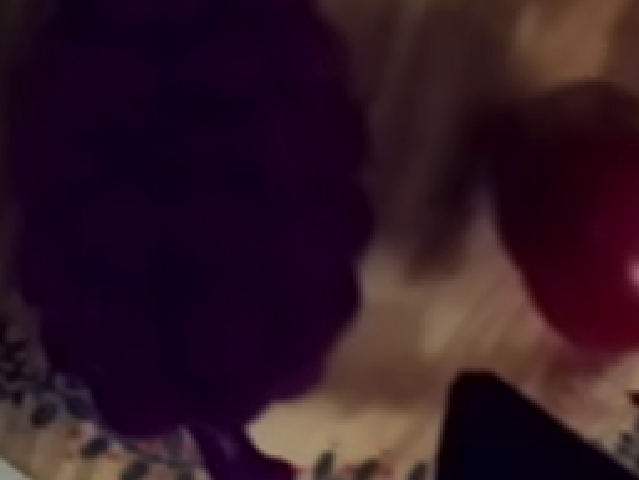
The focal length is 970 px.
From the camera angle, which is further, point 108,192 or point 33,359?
point 33,359

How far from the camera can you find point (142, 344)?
0.143 metres

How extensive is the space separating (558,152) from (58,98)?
0.092 meters

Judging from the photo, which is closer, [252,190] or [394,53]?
[252,190]

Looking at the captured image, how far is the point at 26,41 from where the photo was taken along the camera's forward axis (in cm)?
16.8

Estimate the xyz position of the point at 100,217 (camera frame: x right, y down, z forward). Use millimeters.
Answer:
(-32, -3, 139)

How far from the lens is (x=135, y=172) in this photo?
5.43 inches

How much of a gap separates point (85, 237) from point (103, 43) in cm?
2.9

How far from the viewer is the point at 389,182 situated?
192 millimetres

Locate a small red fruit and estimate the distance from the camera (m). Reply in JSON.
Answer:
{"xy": [612, 225], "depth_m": 0.166}

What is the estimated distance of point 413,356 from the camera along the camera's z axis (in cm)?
20.6

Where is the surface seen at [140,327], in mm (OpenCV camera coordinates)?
(-27, 13, 143)

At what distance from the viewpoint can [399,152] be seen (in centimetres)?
19.0

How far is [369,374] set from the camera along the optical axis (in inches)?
8.09

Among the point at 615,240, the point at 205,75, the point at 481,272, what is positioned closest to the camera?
the point at 205,75

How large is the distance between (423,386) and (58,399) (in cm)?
7.8

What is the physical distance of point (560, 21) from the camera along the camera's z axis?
0.187 meters
